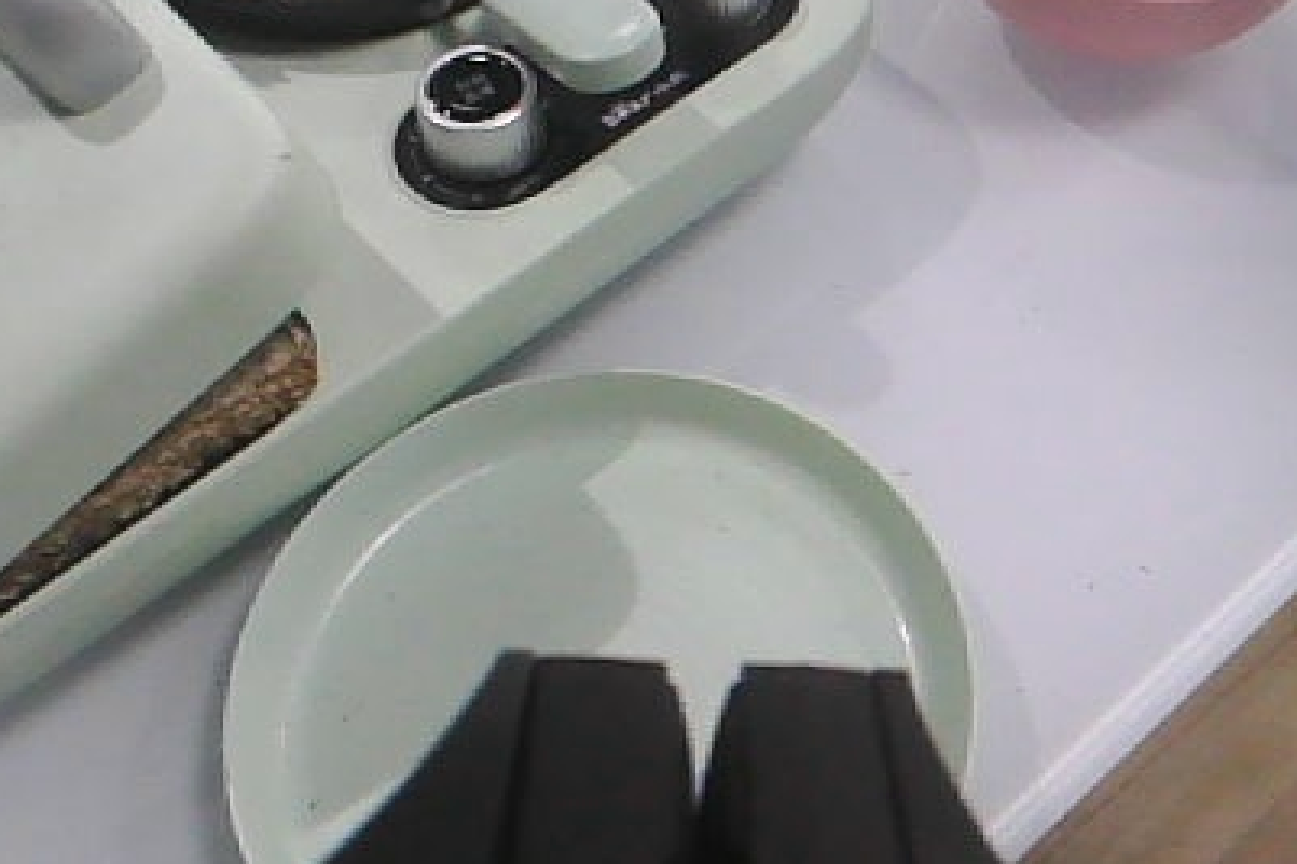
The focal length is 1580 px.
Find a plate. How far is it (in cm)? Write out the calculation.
Location: (680, 522)
Endpoints: (234, 668), (928, 545)
Apparent size = sqrt((928 - 234)^2 + (668 - 545)^2) = 705 px
Actual size ≈ 17.8 cm
Distance from the camera = focal length * actual size / apparent size = 1580 * 17.8 / 705 = 39.9 cm
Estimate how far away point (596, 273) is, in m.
0.44
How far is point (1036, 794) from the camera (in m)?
0.39
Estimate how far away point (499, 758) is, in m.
0.10
